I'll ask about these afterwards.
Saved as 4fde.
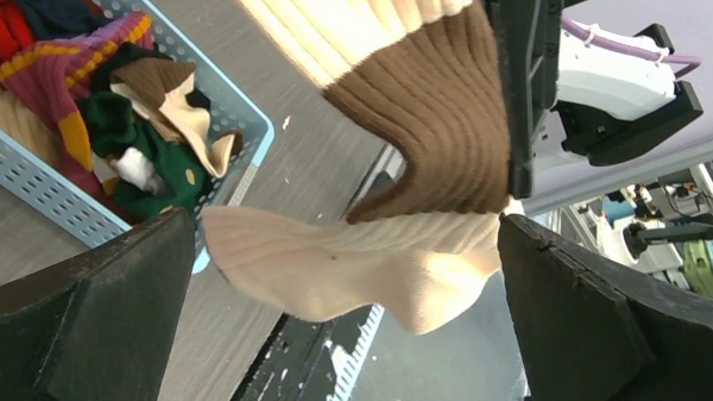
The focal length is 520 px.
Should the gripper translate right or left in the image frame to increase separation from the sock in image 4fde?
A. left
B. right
B
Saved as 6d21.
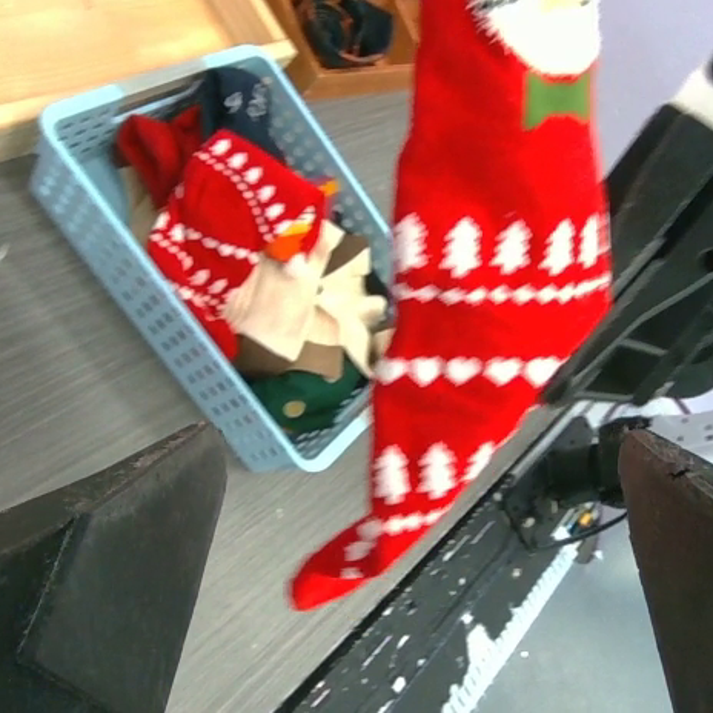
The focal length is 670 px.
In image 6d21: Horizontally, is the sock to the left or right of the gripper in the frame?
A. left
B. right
B
